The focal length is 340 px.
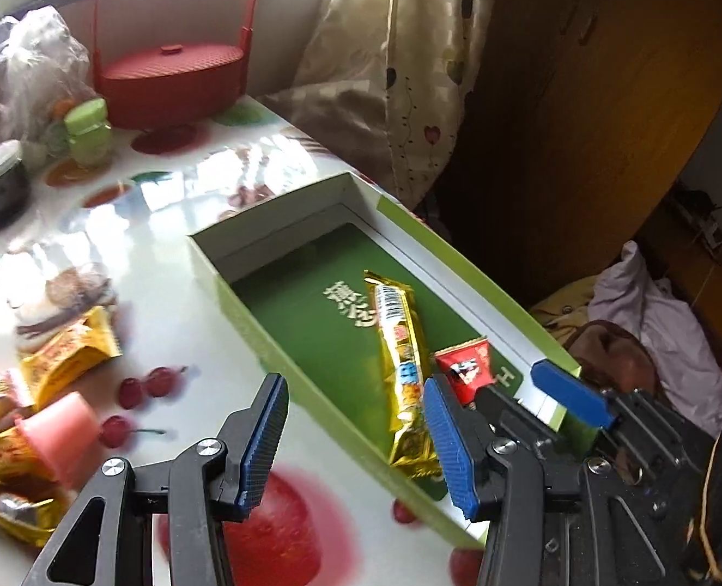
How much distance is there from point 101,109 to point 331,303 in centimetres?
32.1

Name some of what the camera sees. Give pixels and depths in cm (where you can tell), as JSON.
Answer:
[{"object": "dark jar", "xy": [1, 185]}, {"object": "plastic bag", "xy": [34, 68]}, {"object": "pink jelly cup", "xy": [64, 438]}, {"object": "red lidded basket", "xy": [173, 84], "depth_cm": 29.3}, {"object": "long gold snack bar", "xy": [399, 356], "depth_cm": 18.8}]

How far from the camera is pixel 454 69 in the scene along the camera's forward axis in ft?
1.735

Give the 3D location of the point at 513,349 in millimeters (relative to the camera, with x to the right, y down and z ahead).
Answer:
(118, 43, 239)

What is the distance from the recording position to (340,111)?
0.572 m

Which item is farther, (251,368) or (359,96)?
(359,96)

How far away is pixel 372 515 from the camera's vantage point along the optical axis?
15.0cm

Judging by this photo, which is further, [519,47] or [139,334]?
[519,47]

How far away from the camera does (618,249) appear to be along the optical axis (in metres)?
0.705

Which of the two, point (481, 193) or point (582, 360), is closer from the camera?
point (582, 360)

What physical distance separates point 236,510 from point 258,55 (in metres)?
0.741

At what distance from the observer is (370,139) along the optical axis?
0.596 meters

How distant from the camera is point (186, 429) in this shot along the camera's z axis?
0.153 metres

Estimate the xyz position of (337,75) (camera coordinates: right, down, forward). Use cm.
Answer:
(-4.8, -46.9, 61.4)

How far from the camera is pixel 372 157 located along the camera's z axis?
0.608 meters

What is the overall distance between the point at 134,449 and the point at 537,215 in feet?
3.157

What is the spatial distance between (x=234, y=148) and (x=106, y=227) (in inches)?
6.48

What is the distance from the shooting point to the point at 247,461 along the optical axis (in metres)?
0.072
